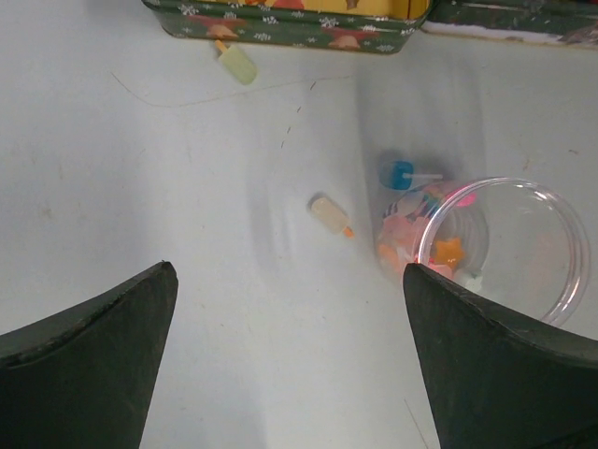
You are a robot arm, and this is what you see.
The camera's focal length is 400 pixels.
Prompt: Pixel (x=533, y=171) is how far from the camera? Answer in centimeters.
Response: That's 28.9 cm.

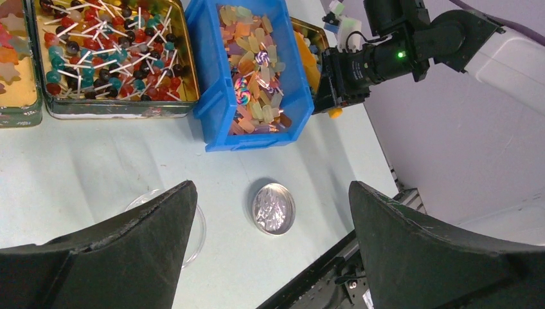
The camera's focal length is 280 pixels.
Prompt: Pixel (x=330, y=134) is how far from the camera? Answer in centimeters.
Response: That's 62.1 cm.

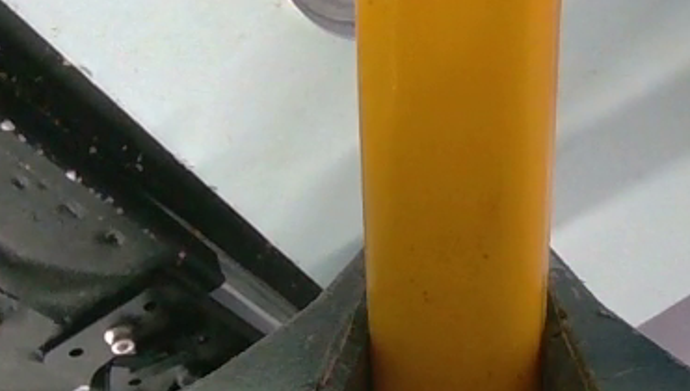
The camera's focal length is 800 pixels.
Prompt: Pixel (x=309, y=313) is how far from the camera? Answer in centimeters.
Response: That's 10.8 cm.

